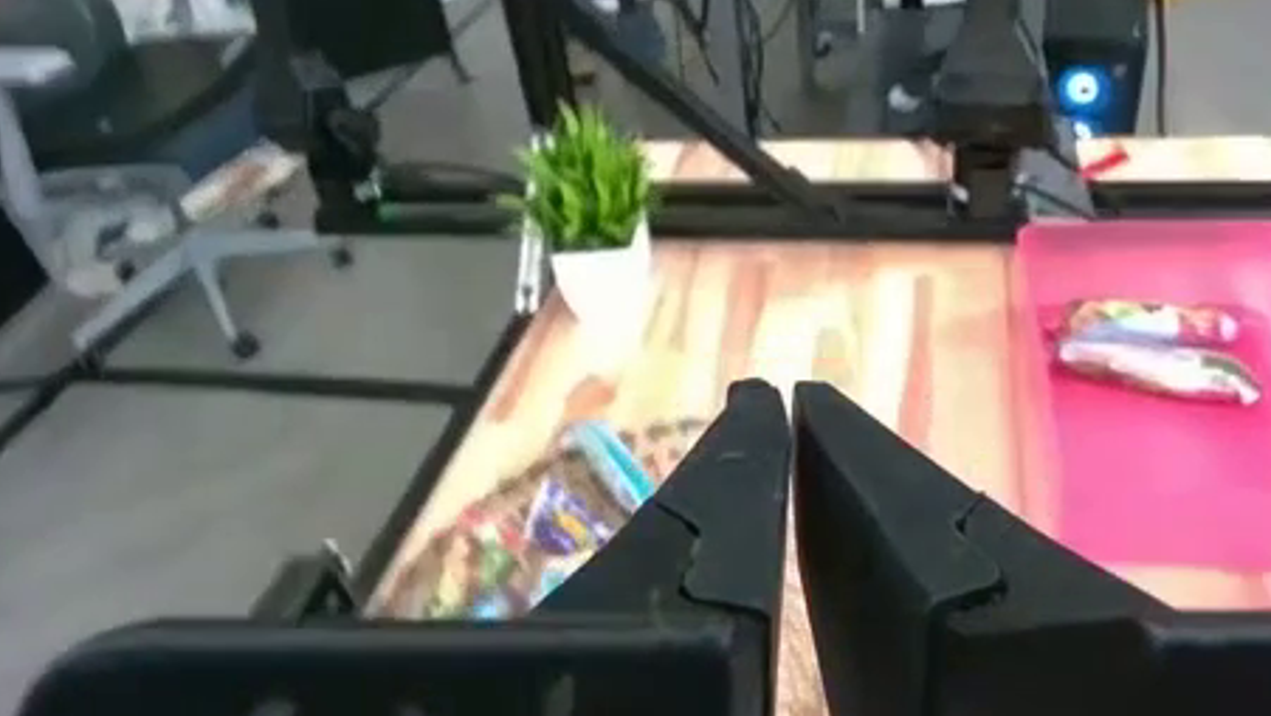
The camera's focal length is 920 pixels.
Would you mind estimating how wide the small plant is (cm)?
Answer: 9.1
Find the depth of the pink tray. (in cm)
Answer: 46.3
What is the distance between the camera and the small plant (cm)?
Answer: 66.7
